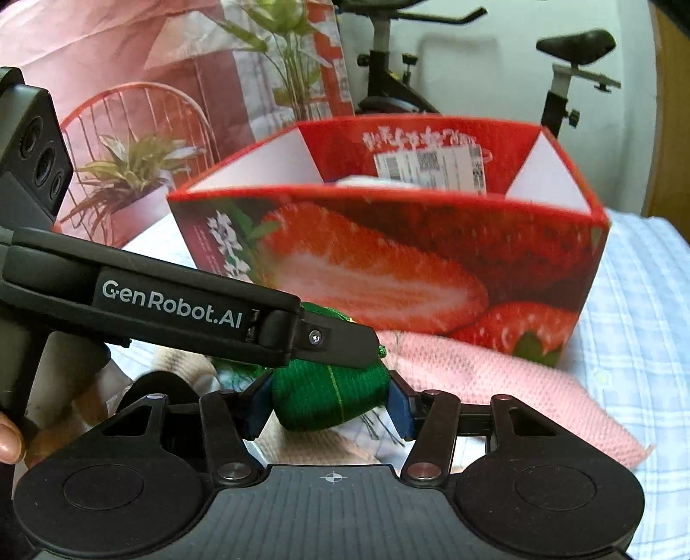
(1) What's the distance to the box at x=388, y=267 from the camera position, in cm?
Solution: 18.1 cm
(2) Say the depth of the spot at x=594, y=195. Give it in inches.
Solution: 4.9 in
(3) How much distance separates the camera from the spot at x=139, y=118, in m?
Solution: 0.484 m
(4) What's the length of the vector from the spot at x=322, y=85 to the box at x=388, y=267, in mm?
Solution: 862 mm
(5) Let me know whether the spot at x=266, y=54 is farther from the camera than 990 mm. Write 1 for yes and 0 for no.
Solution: 0
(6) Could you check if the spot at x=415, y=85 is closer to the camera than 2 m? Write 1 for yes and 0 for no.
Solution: 1
